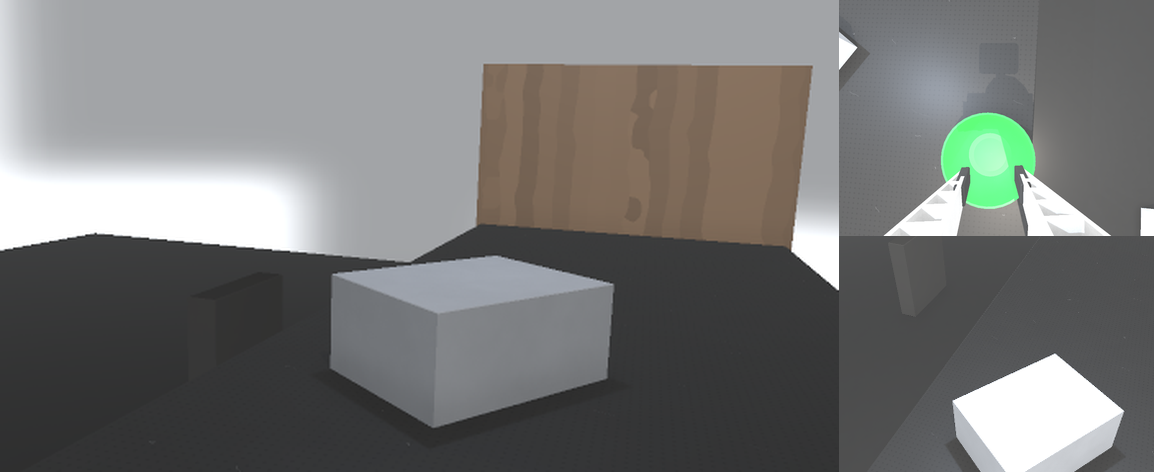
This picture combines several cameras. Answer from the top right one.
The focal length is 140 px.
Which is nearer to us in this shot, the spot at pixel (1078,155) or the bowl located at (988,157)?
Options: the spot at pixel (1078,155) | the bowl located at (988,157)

the bowl located at (988,157)

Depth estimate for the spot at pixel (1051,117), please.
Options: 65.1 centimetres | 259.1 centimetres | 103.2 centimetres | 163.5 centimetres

103.2 centimetres

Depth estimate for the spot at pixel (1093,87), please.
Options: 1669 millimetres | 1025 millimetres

1025 millimetres

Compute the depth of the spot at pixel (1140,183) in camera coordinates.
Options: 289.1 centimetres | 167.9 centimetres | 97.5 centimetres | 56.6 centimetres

97.5 centimetres

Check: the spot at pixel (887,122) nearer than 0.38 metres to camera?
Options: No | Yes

Yes

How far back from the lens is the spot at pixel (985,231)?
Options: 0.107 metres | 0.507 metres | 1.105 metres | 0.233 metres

0.233 metres

